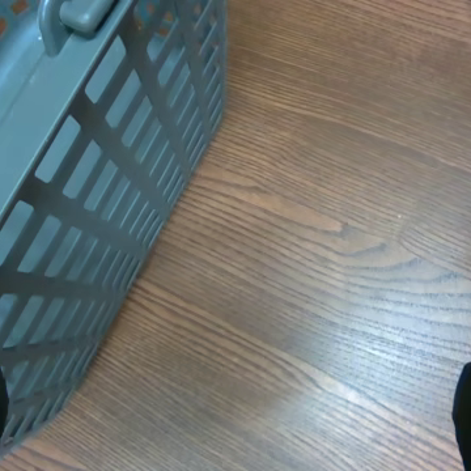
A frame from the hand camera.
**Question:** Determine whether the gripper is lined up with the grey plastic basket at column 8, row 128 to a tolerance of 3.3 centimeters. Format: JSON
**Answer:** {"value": false}

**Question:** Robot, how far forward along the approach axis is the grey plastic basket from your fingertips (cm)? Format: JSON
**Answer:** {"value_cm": 6.0}

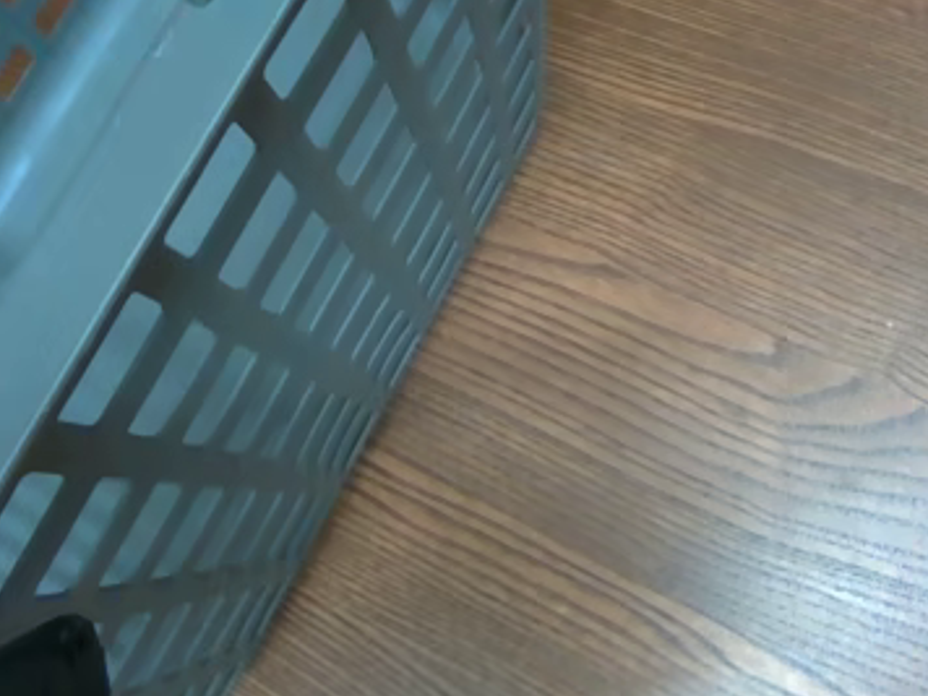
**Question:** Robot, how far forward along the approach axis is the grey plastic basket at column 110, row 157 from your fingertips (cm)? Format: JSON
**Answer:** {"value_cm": 5.9}

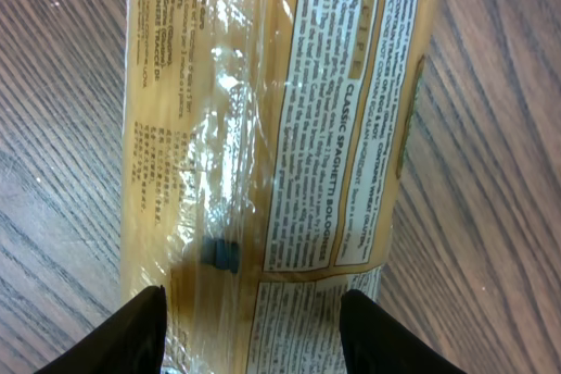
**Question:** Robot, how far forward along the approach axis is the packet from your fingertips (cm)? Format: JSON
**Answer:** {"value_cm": 1.2}

